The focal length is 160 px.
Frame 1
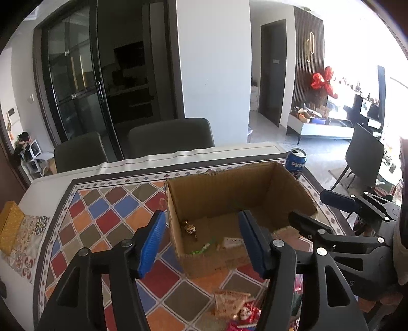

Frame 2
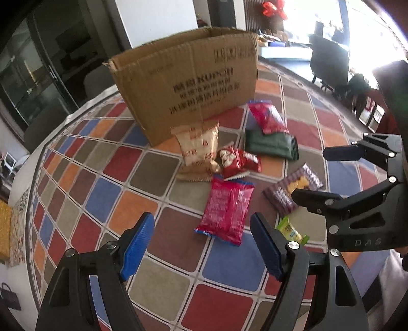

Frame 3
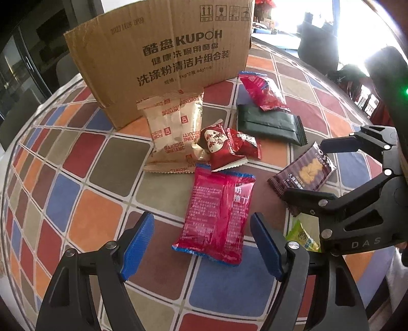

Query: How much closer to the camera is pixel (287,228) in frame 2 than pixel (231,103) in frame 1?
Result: 1114 mm.
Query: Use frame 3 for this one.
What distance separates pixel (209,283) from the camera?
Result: Approx. 107 mm.
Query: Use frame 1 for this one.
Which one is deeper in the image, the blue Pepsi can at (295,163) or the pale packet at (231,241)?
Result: The blue Pepsi can.
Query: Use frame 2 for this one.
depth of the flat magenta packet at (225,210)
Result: Approx. 173 mm.
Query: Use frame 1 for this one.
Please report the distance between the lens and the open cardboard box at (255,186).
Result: Approx. 330 mm.
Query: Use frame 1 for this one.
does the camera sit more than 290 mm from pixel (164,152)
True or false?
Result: True.
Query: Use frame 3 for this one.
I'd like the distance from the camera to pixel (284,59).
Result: Approx. 282 mm.
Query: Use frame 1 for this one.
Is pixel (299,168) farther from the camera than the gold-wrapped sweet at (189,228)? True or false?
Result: True.
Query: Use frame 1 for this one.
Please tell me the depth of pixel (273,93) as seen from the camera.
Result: Approx. 2666 mm.
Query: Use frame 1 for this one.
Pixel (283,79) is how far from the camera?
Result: Approx. 2173 mm.
